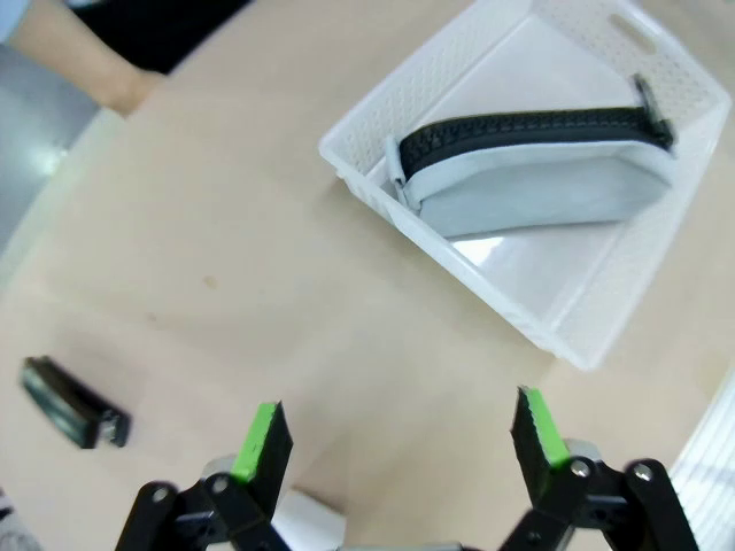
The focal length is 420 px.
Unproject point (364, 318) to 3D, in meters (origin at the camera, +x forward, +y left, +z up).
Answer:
(0.316, -0.005, -0.026)

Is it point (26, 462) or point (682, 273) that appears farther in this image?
point (682, 273)

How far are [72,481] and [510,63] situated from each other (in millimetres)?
550

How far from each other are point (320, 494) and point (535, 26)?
1.629 ft

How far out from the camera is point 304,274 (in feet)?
1.053

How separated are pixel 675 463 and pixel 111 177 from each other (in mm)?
606

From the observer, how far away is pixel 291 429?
0.953 feet

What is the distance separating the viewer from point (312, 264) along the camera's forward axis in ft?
1.061

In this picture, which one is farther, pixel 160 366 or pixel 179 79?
pixel 179 79

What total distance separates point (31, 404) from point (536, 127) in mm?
451

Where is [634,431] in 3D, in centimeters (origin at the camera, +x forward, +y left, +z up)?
(31.0, -25.6, -13.6)

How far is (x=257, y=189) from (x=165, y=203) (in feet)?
0.268

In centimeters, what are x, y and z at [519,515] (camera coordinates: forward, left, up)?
(29.0, -13.3, -19.1)

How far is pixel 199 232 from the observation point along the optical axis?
0.324 meters

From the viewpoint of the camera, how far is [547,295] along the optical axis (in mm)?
312

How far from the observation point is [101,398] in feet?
0.910

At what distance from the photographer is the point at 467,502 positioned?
0.289 m

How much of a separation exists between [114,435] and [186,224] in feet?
0.592

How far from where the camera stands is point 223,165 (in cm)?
34.2

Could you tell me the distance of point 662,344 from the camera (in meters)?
0.333
